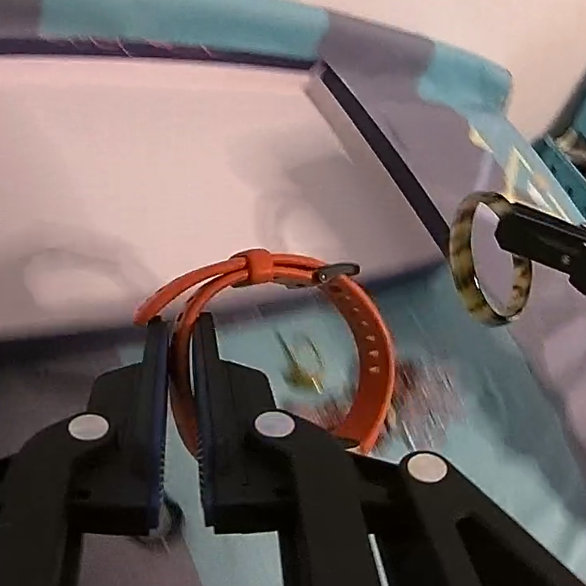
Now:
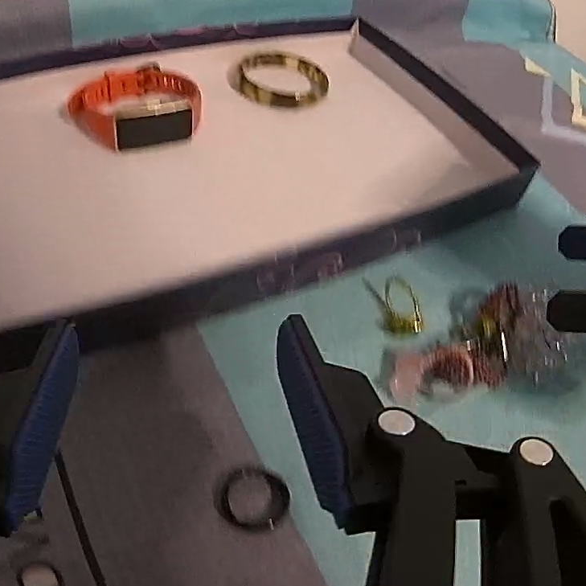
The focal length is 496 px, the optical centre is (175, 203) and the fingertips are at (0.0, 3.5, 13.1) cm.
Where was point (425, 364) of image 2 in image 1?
[318, 418]
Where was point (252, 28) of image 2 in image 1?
[220, 52]
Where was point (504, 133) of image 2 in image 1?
[429, 203]
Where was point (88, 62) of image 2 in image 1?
[54, 54]
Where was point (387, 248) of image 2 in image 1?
[301, 305]
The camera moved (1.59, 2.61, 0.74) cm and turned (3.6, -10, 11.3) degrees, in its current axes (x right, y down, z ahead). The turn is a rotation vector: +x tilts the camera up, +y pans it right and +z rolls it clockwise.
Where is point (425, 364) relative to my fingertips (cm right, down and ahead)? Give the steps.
Match in image 1: (318, 418)
Lens distortion: large, but it has little effect on this depth
Without the rotation = (318, 418) rotated by (-3.6, 10, -11.3) degrees = (472, 430)
Shift in y = 430 − 364 = 66 px
Pixels from centre = 430 − 203 = 227 px
Depth = (focal length × move down − pixels from centre × move ahead) ÷ shift = (496 × 2.61 − 227 × 0.74) ÷ 66 = (1294.56 − 167.98) ÷ 66 = 1126.58 ÷ 66 = 17.1 cm
Right of the camera ≈ 9.9 cm
Down from the camera ≈ 6.3 cm
Offset = (right, down, depth) − fingertips = (9.9, 6.3, 17.1) − (0.0, 3.5, 13.1) = (9.9, 2.8, 4.0) cm
If I closed now, would that point be between the fingertips? no
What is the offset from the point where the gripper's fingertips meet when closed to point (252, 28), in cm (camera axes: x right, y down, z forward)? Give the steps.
Match in image 1: (220, 52)
Lens distortion: too large to triangulate
Estimated depth ≈ 31.9 cm
Right of the camera ≈ 5.3 cm
Down from the camera ≈ -11.9 cm
Offset = (right, down, depth) − fingertips = (5.3, -11.9, 31.9) − (0.0, 3.5, 13.1) = (5.3, -15.4, 18.8) cm
If I closed now, would that point be between the fingertips? no
